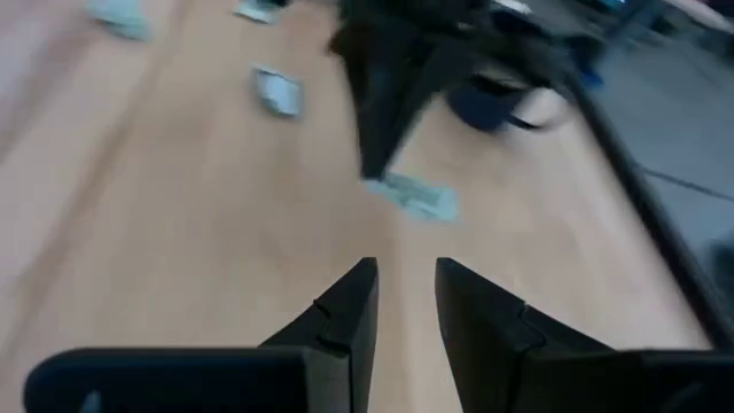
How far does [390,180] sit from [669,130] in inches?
140.95

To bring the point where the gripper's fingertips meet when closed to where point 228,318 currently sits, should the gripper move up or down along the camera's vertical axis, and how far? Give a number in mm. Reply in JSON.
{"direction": "down", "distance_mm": 40}

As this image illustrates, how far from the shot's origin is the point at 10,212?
0.186 metres

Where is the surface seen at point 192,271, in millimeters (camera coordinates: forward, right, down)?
(203, -97, 34)

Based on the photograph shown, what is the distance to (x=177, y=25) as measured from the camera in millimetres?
310

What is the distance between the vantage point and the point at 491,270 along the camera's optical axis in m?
0.284

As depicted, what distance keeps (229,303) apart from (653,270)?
38.6 centimetres

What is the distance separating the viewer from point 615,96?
2857 mm

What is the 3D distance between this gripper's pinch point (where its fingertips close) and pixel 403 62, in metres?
0.124

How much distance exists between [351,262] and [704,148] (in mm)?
3810

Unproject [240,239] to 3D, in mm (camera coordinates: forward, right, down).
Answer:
(223, -77, 18)

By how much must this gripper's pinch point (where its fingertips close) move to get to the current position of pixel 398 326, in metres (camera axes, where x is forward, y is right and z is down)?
(0.120, 0.008, 0.054)

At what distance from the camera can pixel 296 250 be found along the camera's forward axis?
0.233m

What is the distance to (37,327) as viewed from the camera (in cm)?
16.5

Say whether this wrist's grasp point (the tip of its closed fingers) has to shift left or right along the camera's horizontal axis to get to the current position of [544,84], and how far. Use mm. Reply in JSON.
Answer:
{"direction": "right", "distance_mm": 95}

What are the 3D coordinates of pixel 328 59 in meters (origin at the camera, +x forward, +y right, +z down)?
(0.363, -0.039, -0.147)

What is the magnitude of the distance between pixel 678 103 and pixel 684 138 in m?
0.685

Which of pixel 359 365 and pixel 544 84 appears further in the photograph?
pixel 544 84

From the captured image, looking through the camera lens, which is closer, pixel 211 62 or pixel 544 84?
pixel 544 84

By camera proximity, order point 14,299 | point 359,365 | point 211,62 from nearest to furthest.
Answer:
point 359,365, point 14,299, point 211,62

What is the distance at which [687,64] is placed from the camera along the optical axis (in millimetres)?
4181

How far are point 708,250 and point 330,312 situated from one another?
2744 millimetres

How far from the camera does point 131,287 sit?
18.7 centimetres

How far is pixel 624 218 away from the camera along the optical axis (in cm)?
39.3

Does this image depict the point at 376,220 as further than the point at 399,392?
Yes

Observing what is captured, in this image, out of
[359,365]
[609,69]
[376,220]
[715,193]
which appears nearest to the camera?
[359,365]

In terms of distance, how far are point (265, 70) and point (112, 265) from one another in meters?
0.191
